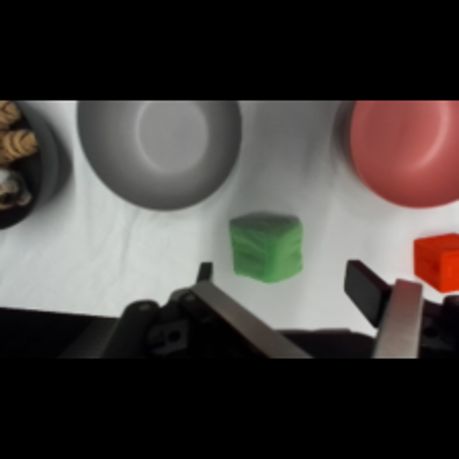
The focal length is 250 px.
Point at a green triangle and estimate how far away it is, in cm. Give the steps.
Pixel: (267, 246)
Endpoints: (232, 247), (302, 247)
Size in the image = 302 - 232 = 70 px
Actual size ≈ 9.5 cm
Distance = focal length · actual size / size in the image = 250 · 9.5 / 70 = 33.9 cm
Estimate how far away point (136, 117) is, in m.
0.310
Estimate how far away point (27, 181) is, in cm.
33.2
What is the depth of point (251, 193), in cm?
33.9
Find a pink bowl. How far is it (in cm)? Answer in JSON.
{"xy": [404, 154], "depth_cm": 31.1}
